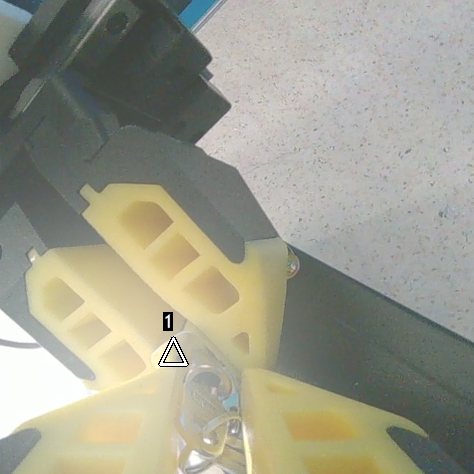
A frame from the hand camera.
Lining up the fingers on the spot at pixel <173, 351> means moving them 1 cm to the left and 0 cm up.
